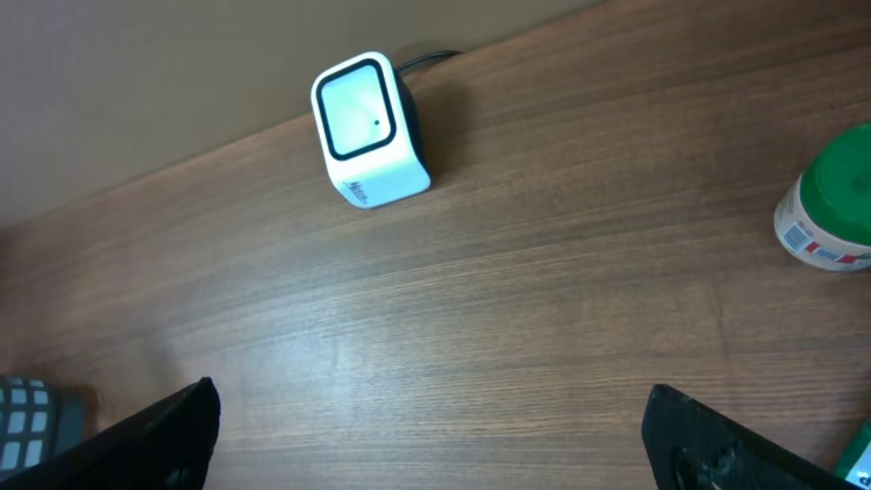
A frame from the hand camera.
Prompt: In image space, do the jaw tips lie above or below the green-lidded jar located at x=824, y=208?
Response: below

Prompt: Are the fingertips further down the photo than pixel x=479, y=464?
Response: no

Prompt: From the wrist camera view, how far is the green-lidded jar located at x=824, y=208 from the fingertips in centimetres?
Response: about 27.1 centimeters

